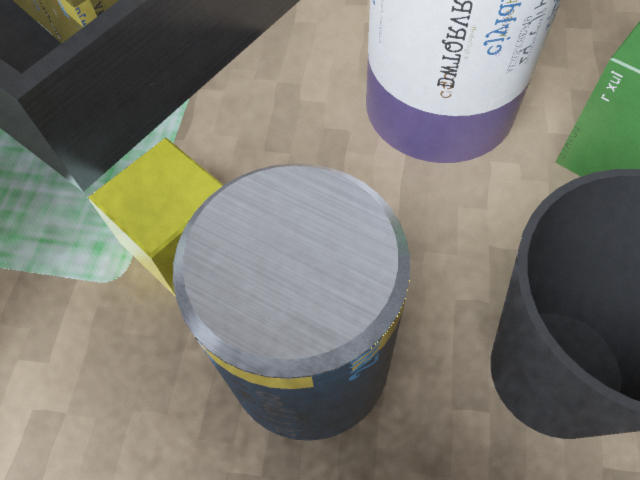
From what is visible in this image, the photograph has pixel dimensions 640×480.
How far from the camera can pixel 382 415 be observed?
26.2 centimetres

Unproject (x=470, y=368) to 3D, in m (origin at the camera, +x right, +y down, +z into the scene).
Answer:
(0.070, 0.060, 0.271)

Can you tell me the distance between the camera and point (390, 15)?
26.1 cm

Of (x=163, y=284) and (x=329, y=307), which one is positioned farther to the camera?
(x=163, y=284)

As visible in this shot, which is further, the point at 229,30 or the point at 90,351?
the point at 229,30

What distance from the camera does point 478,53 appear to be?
255 mm

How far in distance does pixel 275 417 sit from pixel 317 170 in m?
0.094

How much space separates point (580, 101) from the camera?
0.344 metres

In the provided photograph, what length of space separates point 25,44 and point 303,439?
0.309 m

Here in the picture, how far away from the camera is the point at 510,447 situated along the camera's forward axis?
25.4cm

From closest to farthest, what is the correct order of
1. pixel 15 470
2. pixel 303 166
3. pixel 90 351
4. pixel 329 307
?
1. pixel 329 307
2. pixel 303 166
3. pixel 15 470
4. pixel 90 351

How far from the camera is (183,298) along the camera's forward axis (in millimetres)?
175

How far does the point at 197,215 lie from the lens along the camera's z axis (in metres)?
0.188

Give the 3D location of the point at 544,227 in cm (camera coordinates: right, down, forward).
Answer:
(7.9, -0.4, 20.7)

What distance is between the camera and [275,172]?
194 millimetres

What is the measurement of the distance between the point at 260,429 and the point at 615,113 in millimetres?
219

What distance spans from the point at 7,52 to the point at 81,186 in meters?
0.127

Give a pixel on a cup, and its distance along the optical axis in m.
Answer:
(576, 312), 0.273 m
